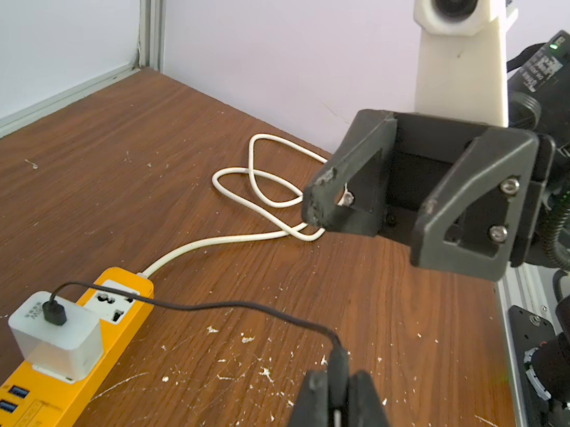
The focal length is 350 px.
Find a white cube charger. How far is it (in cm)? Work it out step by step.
Position in the image: (64, 349)
Edges: (41, 368), (71, 301)
Apparent span = √((71 - 41)² + (368 - 301)²) = 73 px
True span ≈ 5.3 cm
Distance from the camera = focal length · true span / apparent span = 350 · 5.3 / 73 = 25.4 cm
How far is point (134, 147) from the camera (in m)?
0.504
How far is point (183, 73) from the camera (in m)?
0.666
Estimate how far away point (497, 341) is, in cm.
47.5
